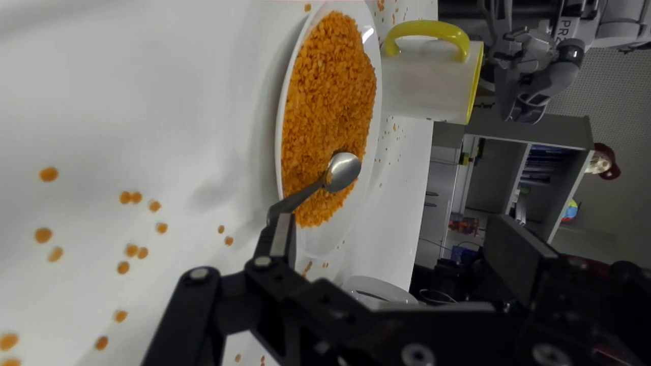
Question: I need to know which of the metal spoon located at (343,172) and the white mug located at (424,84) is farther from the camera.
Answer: white mug

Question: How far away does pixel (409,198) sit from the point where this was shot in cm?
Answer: 70.8

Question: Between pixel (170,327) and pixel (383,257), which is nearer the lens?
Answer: pixel (170,327)

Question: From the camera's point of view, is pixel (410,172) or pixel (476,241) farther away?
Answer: pixel (476,241)

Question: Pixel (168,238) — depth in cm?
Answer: 14.5

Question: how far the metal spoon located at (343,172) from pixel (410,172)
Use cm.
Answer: 41.8

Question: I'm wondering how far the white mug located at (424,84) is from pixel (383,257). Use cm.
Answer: 31.7

